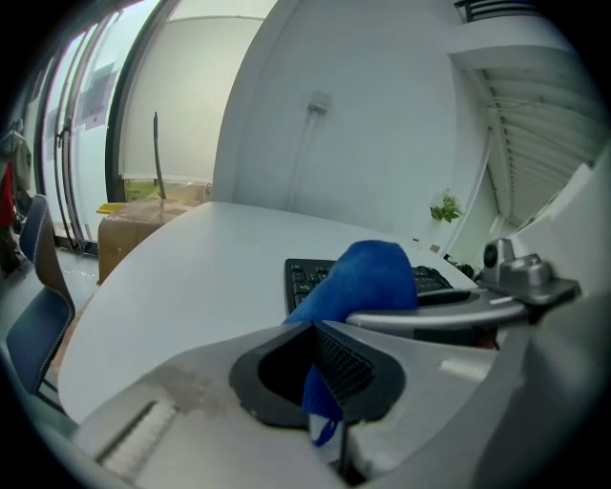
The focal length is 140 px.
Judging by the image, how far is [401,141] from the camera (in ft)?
2.074

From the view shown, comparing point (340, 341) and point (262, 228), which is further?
point (262, 228)

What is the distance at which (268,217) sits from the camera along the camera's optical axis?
44.1 cm

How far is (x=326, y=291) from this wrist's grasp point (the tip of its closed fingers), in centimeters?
1.8

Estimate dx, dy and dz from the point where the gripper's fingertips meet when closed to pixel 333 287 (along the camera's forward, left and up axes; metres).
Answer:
(0.002, -0.011, 0.020)

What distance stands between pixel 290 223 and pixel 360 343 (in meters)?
0.399

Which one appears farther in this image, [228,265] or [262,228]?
[262,228]

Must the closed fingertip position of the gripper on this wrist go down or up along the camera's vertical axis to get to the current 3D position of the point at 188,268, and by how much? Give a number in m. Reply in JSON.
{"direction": "up", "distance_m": 0.022}

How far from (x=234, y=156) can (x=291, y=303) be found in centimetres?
61.7

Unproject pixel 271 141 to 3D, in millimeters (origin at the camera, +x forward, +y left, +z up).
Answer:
(513, 159, 440)

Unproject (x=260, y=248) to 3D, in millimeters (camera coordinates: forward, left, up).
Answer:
(271, 96, -3)

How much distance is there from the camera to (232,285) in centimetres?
17.4

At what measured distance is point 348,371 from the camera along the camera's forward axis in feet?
0.201

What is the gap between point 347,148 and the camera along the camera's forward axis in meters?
0.603

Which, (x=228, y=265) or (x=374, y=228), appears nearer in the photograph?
(x=228, y=265)

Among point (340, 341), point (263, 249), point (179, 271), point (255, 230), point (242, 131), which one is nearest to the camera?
point (340, 341)

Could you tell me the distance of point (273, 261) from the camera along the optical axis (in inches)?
9.80

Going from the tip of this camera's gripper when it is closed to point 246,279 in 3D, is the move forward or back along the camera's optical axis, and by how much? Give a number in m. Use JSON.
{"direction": "forward", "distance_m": 0.082}

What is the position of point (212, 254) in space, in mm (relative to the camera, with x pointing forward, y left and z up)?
(214, 162, -13)

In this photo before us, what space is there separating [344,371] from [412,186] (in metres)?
1.101

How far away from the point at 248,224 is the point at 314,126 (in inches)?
20.90

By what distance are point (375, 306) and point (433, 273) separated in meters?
0.354

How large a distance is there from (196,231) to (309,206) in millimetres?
534

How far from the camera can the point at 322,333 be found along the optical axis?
0.088 meters

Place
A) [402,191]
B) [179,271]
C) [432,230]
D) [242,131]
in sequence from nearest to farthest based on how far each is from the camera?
[179,271]
[242,131]
[432,230]
[402,191]

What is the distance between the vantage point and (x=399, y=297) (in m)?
0.085

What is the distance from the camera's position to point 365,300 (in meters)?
0.090
